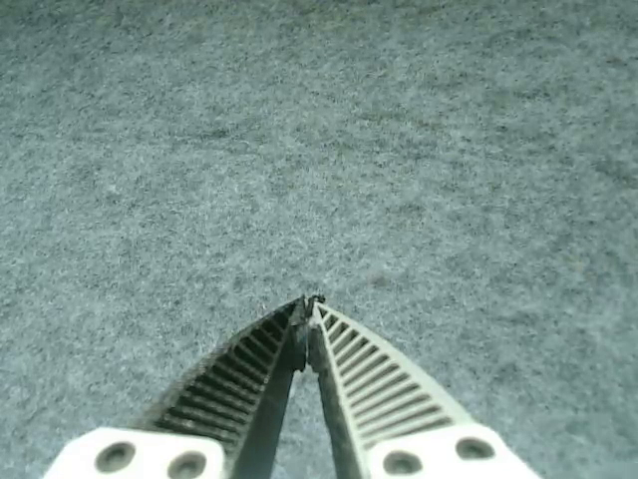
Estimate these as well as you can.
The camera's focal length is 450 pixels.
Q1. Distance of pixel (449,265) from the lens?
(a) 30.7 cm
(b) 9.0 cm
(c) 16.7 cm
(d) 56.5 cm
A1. c

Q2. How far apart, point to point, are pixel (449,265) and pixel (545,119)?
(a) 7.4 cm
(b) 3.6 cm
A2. a

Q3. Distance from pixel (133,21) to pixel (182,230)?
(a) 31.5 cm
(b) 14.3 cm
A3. b

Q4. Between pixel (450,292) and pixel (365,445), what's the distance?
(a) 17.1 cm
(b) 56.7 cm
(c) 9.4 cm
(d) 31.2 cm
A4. c

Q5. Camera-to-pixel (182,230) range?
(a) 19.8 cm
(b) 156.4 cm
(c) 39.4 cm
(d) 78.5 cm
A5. a

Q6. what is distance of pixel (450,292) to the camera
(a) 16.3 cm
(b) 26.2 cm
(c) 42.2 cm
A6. a

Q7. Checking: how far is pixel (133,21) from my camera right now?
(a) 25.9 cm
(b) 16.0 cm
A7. a

